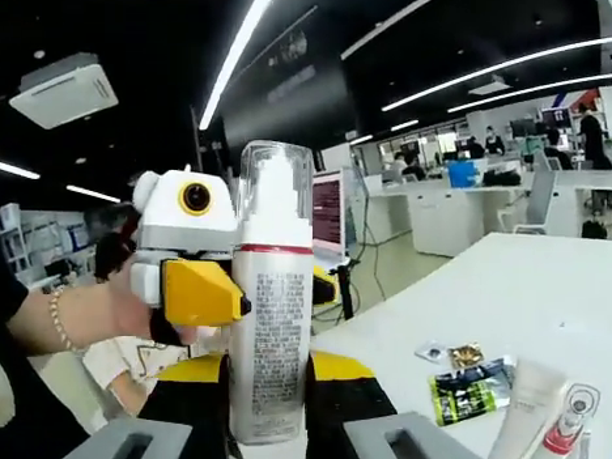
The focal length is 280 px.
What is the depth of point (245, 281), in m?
0.089
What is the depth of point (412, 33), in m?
2.448
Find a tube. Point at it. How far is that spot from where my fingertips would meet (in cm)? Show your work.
Where the fingertips would meet: pixel (291, 345), depth ≈ 12.8 cm
Tube: pixel (273, 254), depth ≈ 8.9 cm
Forward = object depth - fingertip depth = 8.9 - 12.8 = -3.9 cm
Right of the fingertips ≈ -0.9 cm
Down from the fingertips ≈ -4.8 cm
Straight-line distance = √(forward² + right² + down²) = √((-3.9)² + (-0.9)² + (-4.8)²) = 6.2 cm
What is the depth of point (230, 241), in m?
0.217
